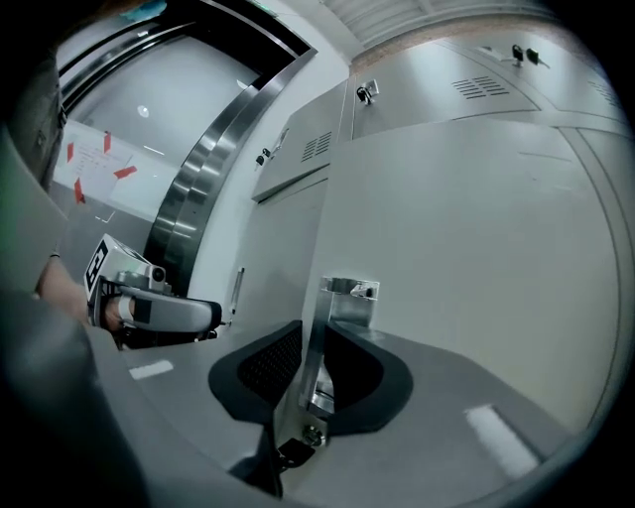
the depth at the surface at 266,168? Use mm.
390
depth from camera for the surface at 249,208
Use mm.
429
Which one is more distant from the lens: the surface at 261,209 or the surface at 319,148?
surface at 261,209
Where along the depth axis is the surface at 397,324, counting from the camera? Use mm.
105
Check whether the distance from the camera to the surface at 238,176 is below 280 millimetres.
No
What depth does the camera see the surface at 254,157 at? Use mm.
447
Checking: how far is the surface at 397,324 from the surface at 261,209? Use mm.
363
